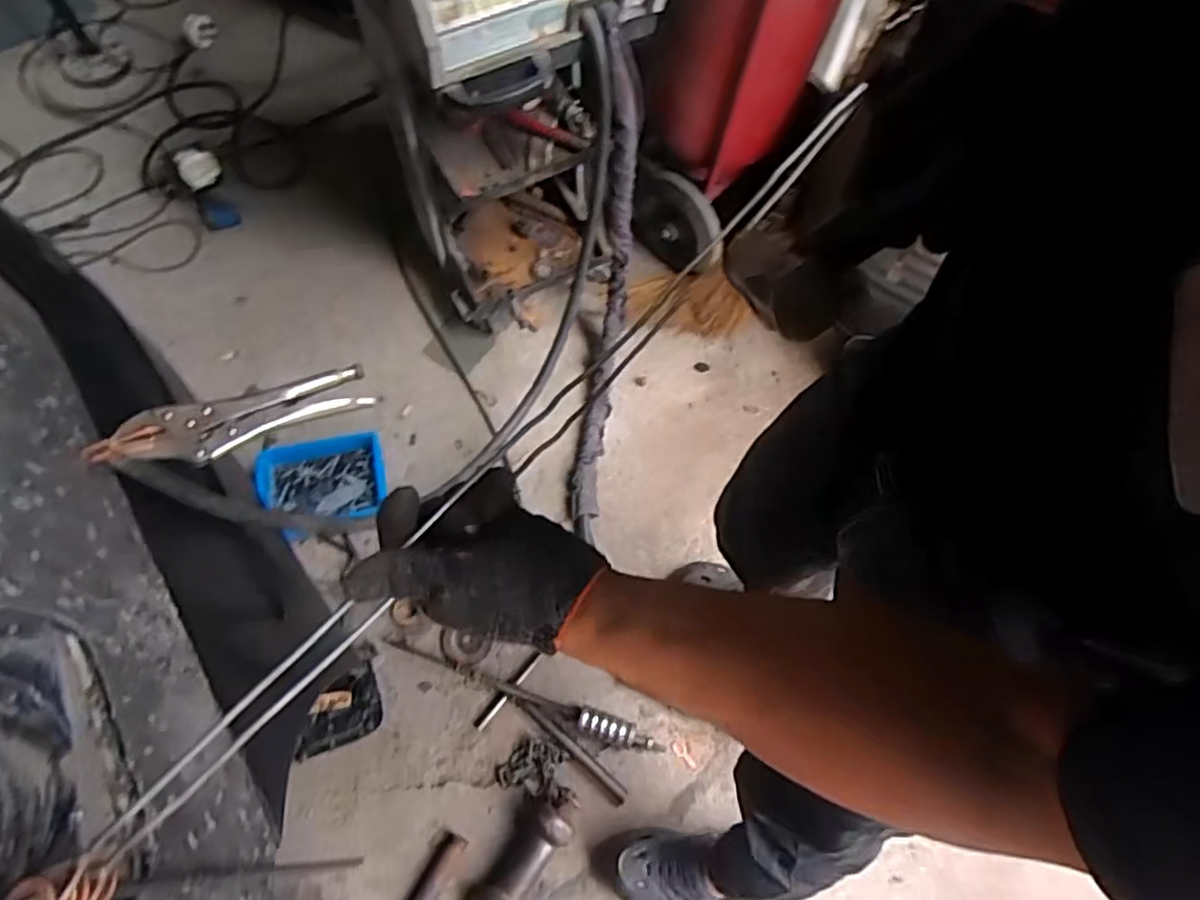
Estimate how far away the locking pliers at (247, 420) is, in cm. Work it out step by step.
Edges: (87, 461), (374, 397)
Physical size across the line of sight ≈ 26.6 cm
Size in pixels = √((374 - 87)² + (461 - 397)²) = 294 px
Focal length ≈ 690 px
Distance from the camera = focal length · physical size / size in pixels = 690 · 26.6 / 294 = 62.4 cm
